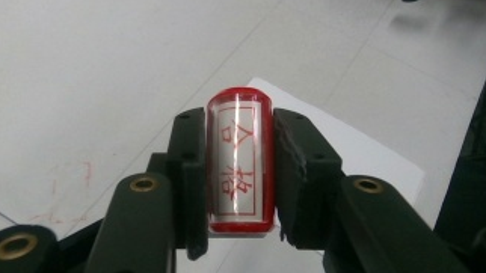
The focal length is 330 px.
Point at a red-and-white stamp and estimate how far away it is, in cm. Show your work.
Pixel: (240, 162)
Edge pixels: (238, 88), (241, 235)
Apparent size = sqrt((241 - 238)^2 + (235 - 88)^2) = 147 px
Physical size: about 4.8 cm
Depth = focal length * physical size / apparent size = 330 * 4.8 / 147 = 10.8 cm
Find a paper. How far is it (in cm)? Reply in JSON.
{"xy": [379, 148], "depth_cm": 25.2}
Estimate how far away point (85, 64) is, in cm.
27.5
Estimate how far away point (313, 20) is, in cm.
31.6
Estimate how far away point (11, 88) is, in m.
0.259
